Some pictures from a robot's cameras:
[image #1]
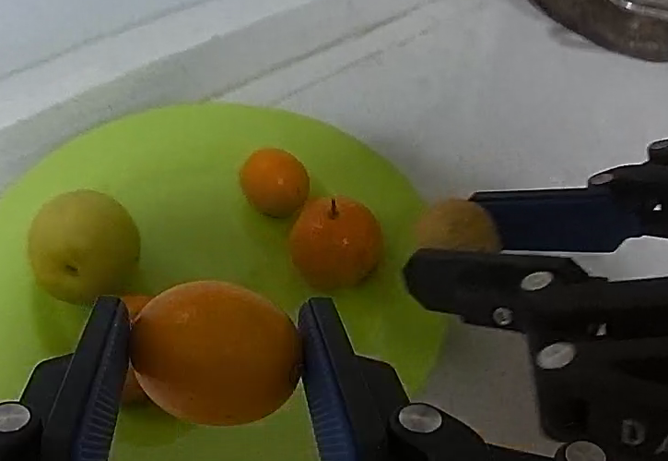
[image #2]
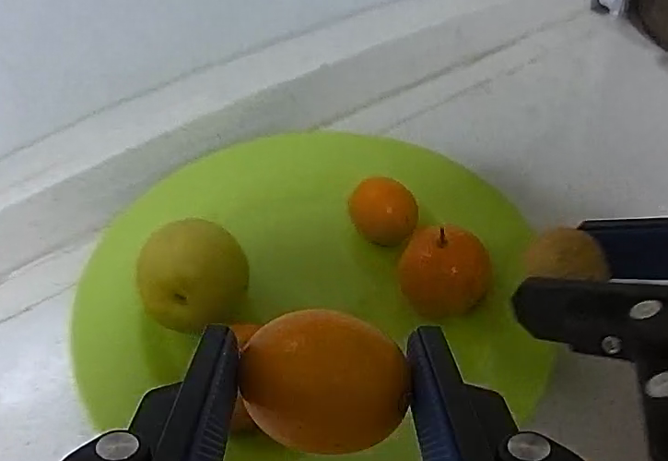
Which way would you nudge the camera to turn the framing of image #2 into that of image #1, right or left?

Right

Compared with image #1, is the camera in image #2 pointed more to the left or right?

Left

